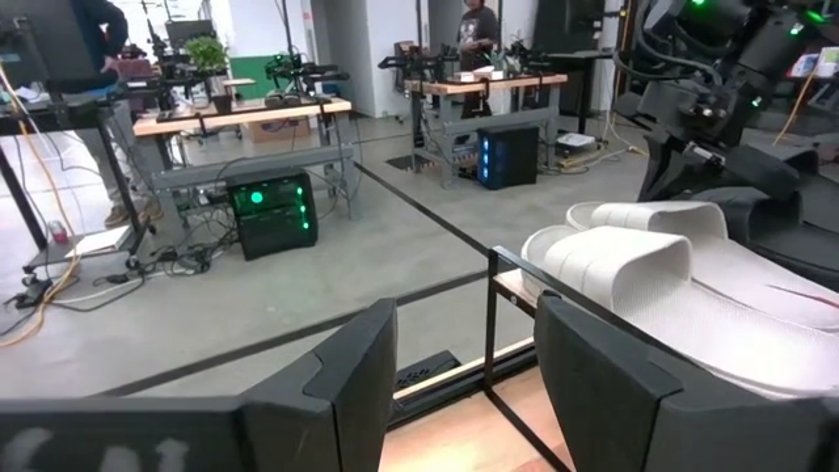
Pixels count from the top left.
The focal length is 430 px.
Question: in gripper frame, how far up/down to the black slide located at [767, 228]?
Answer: 7.0 centimetres down

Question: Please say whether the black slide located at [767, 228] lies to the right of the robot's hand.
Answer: Yes

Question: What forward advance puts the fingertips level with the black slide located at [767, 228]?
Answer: About 28.2 centimetres

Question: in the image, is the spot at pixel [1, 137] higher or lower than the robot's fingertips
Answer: Higher

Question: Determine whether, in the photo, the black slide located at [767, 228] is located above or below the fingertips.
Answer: Above

